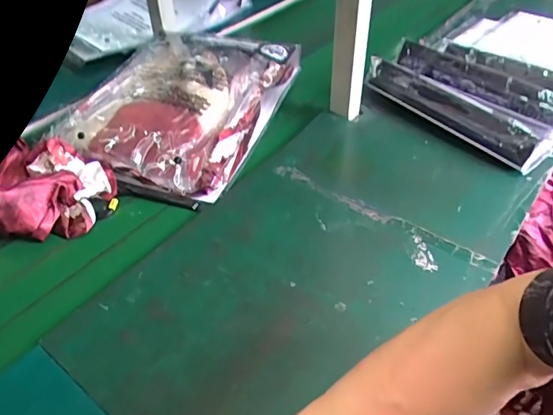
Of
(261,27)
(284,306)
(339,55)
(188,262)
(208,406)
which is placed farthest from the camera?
(261,27)

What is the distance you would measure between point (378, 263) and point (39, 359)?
384 mm

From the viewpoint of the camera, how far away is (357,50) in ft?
2.282

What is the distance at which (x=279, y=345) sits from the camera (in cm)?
47.2

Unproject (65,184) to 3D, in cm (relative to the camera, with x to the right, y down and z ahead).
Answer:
(-28.3, -3.1, 61.6)

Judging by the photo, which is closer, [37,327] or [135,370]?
[135,370]

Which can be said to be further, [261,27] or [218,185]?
[261,27]

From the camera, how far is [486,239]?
1.934 feet

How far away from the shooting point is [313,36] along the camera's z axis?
0.956 m

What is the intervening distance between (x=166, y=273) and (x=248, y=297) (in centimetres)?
10.7

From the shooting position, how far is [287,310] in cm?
50.2

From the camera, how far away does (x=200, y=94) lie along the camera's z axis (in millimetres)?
713

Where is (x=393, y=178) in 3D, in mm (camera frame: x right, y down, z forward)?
(172, -43, 671)

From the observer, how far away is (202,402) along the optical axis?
1.410 feet

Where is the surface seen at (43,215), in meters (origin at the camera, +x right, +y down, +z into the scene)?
(-0.299, 0.010, 0.588)

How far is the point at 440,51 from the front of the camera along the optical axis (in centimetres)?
80.1

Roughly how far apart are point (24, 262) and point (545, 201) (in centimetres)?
93.7

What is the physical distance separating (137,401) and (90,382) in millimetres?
53

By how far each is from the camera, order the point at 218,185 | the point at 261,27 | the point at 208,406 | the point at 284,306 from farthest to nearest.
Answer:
the point at 261,27, the point at 218,185, the point at 284,306, the point at 208,406

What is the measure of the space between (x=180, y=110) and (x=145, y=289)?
29.4cm

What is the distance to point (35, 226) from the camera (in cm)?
58.2

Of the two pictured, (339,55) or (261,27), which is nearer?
(339,55)

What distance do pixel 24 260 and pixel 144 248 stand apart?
185mm
